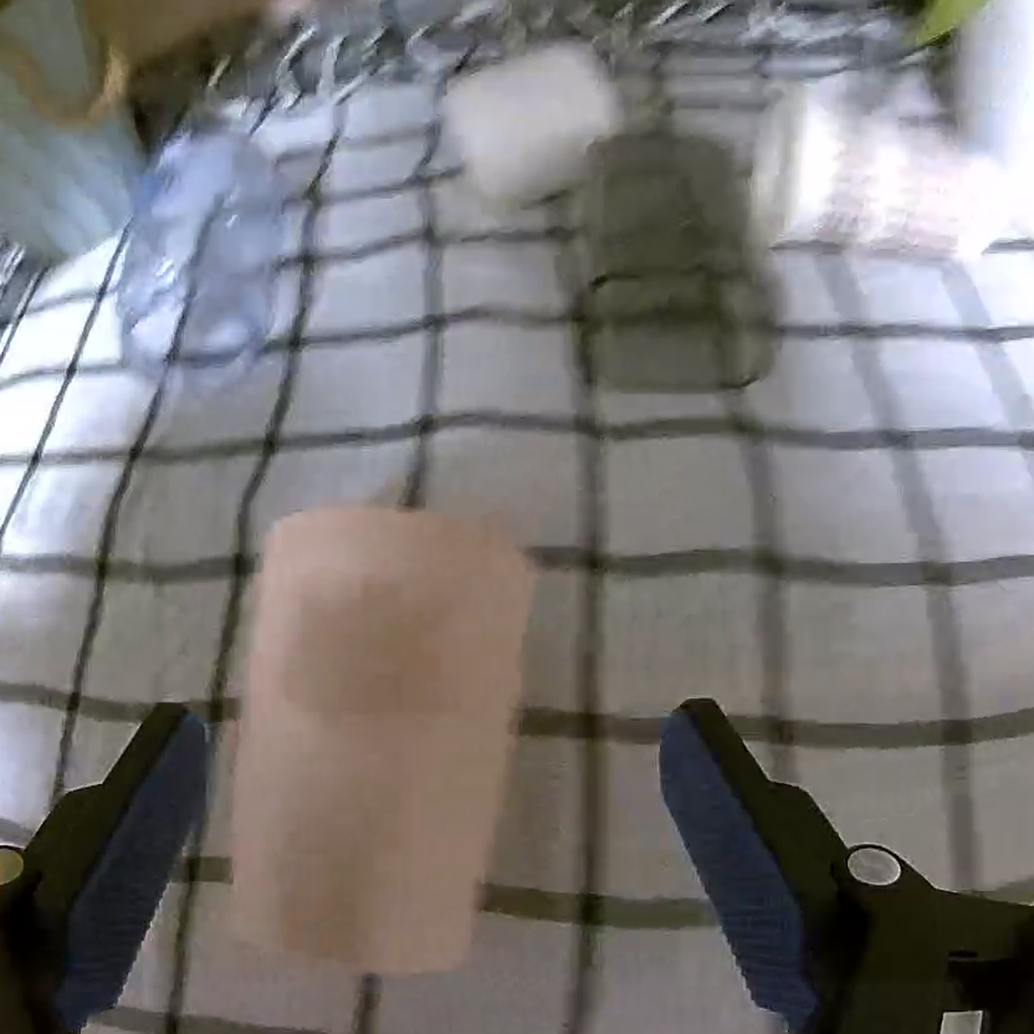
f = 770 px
Operator: To centre the cloth located at column 997, row 576, which direction would be productive to pan, right or left?
A. left
B. right
Robot: B. right
Operator: Is the horizontal gap from the cloth located at column 997, row 576 to the left edge bigger than half the image width?
A. no
B. yes
Robot: B. yes
